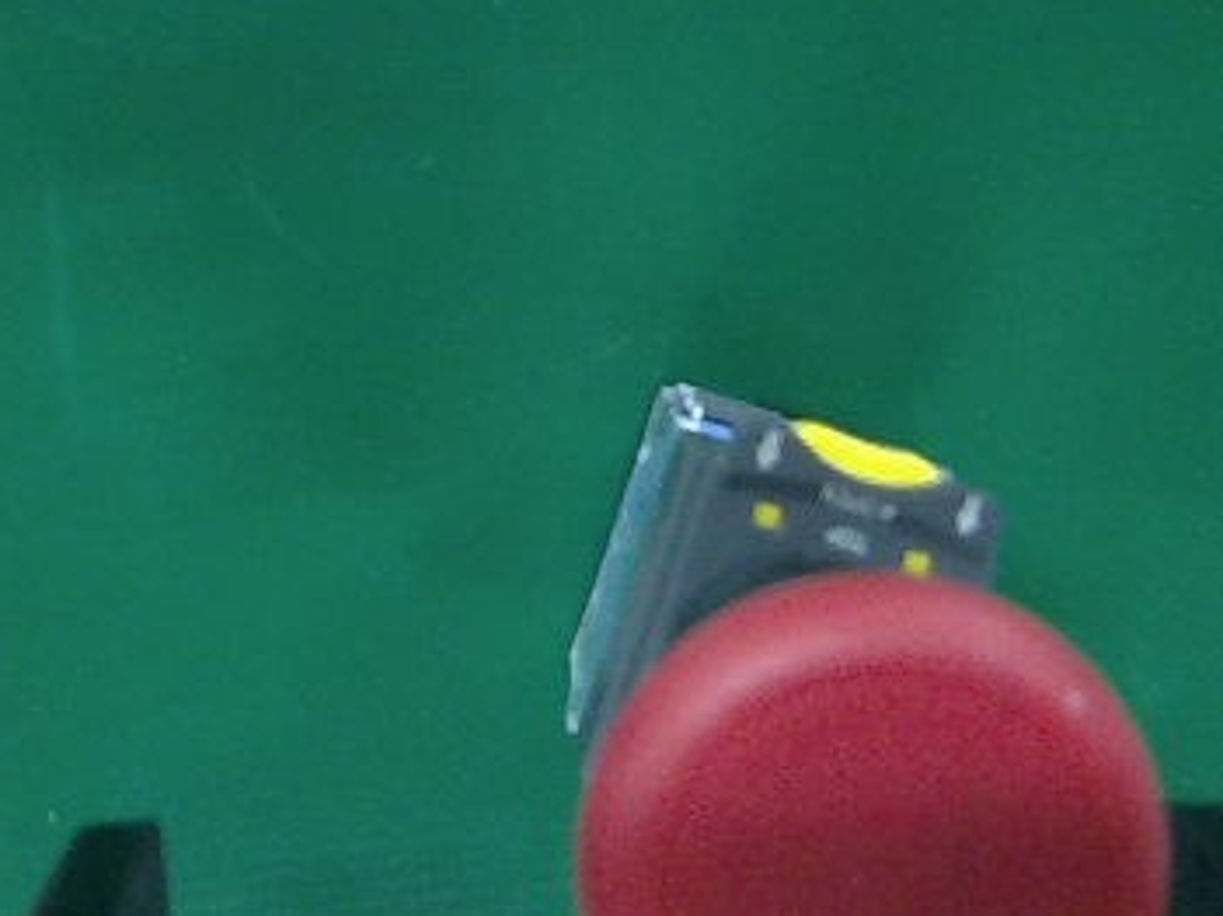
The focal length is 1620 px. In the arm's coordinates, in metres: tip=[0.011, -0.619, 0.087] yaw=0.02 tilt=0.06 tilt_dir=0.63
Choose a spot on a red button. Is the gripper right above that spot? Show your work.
Red button: pixel (872, 844)
Going straight down, the gripper lands at: (648, 848)
Offset right in the picture ~ 0.015 m
Offset up in the picture ~ 0.012 m
Picture right, in the arm's axes = (cos(yaw), sin(yaw)) = (cos(0.02), sin(0.02)) = (1.000, 0.020)
Picture up, in the arm's axes = (-sin(yaw), cos(yaw)) = (-0.020, 1.000)
Move = offset right * picture right + offset up * picture up = 0.015 * (1.000, 0.020) + 0.012 * (-0.020, 1.000) = (0.015, 0.012) m
Target = tip + move = (0.011, -0.619) + (0.015, 0.012) = (0.026, -0.607) m
Distance to move = sqrt(0.015**2 + 0.012**2) = 0.019 m
Lined up (within 0.02 m)? 0.019 < 0.02, so yes
